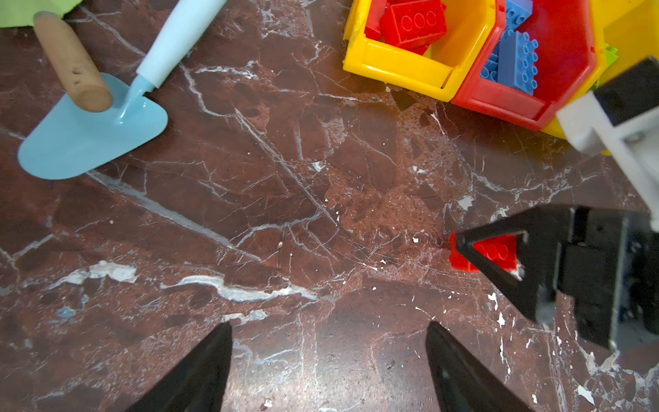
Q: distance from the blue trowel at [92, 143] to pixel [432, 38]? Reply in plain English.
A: The distance separating the blue trowel at [92, 143] and pixel [432, 38] is roughly 307 millimetres.
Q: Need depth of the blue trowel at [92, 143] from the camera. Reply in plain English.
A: The distance between the lens and the blue trowel at [92, 143] is 171 millimetres.
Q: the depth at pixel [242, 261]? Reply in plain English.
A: Seen from the camera, pixel [242, 261] lies at a depth of 199 millimetres.
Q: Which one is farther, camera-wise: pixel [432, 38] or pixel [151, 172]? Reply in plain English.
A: Comparing pixel [151, 172] and pixel [432, 38], the more distant object is pixel [432, 38].
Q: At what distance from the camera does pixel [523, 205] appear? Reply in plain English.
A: Pixel [523, 205] appears at a camera distance of 281 millimetres.
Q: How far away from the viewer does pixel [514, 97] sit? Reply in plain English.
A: In this image, the depth of pixel [514, 97] is roughly 244 millimetres.
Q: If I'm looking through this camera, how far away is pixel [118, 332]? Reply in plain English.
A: The camera is separated from pixel [118, 332] by 172 millimetres.
